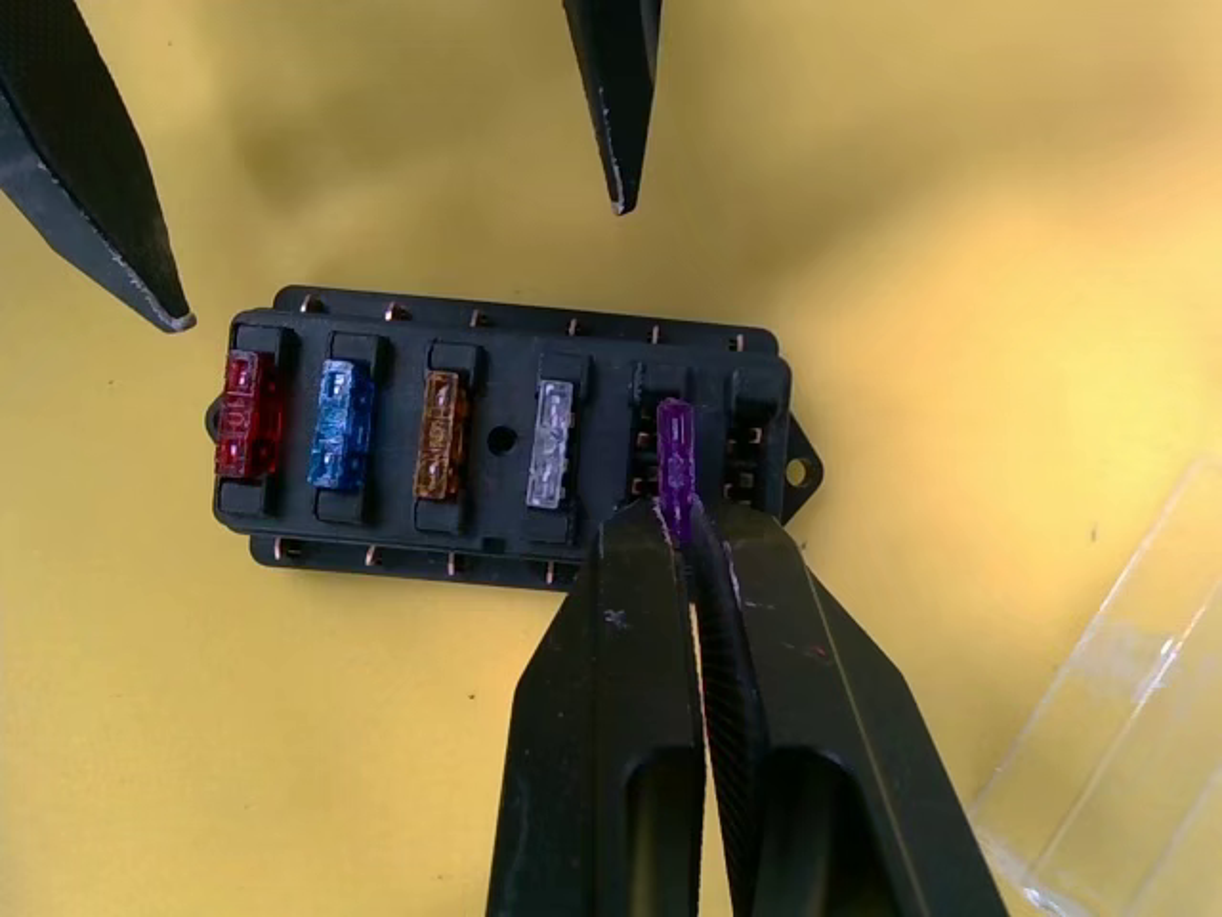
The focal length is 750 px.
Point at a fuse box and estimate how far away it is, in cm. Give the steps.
Pixel: (461, 440)
Edge pixels: (502, 583), (525, 309)
Span in pixels = sqrt((525 - 502)^2 + (583 - 309)^2) = 275 px
Actual span: about 5.0 cm
Distance from the camera = focal length * actual span / span in pixels = 750 * 5.0 / 275 = 13.6 cm
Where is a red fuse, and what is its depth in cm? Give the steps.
Pixel: (249, 438)
Edge pixels: (245, 477), (257, 354)
Span in pixels = sqrt((257 - 245)^2 + (477 - 354)^2) = 124 px
Actual span: about 2.0 cm
Distance from the camera = focal length * actual span / span in pixels = 750 * 2.0 / 124 = 12.1 cm
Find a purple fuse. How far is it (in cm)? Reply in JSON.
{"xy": [676, 415], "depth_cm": 11.2}
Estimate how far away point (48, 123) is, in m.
0.098
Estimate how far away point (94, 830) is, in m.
0.144
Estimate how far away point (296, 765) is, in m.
0.145
